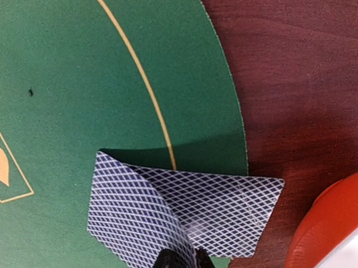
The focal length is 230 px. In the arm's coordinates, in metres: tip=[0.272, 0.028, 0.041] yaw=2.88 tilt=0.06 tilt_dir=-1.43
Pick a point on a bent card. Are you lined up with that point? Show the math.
Bent card: pixel (129, 205)
Going straight down, the gripper lands at: (182, 258)
Gap right in the picture ≈ -0.026 m
Gap up in the picture ≈ 0.016 m
Picture right, in the arm's axes = (cos(yaw), sin(yaw)) = (cos(2.88), sin(2.88)) = (-0.966, 0.259)
Picture up, in the arm's axes = (-sin(yaw), cos(yaw)) = (-0.259, -0.966)
Move = gap right × picture right + gap up × picture up = -0.026 × (-0.966, 0.259) + 0.016 × (-0.259, -0.966) = (0.021, -0.022) m
Goal = tip + move = (0.272, 0.028) + (0.021, -0.022) = (0.293, 0.006) m
Length of the move = √(0.021² + (-0.022)²) = 0.030 m
Lined up (within 0.02 m)? 0.030 ≥ 0.02, so no
